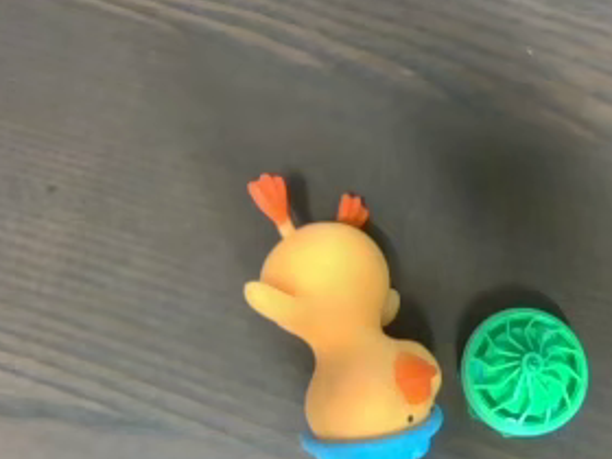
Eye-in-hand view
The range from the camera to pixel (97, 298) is 0.325 metres.
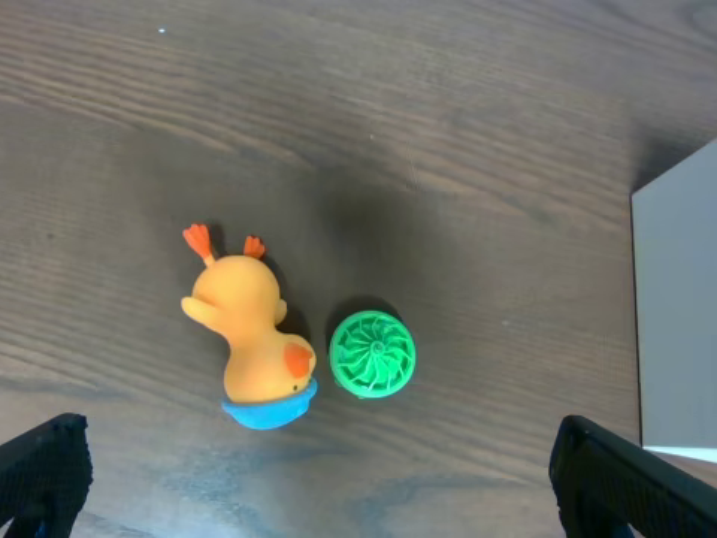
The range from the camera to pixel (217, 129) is 0.350 metres.
